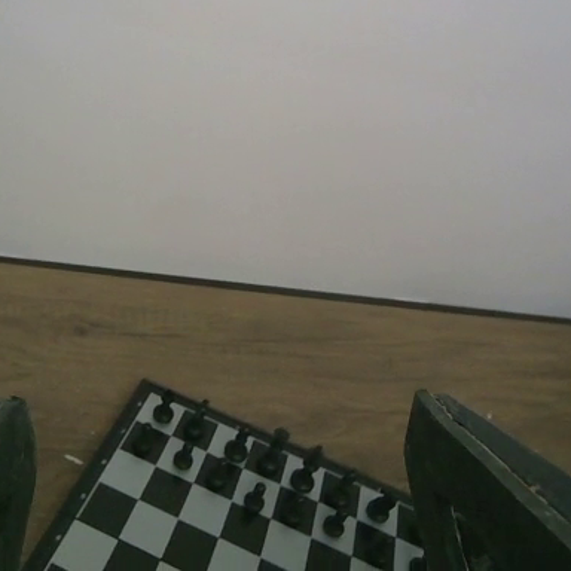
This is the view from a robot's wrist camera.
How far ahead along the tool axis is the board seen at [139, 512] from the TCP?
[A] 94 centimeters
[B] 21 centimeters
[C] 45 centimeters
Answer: B
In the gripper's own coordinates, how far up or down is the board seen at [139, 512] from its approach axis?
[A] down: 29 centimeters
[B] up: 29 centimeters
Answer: A
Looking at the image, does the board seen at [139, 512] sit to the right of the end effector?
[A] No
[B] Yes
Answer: A
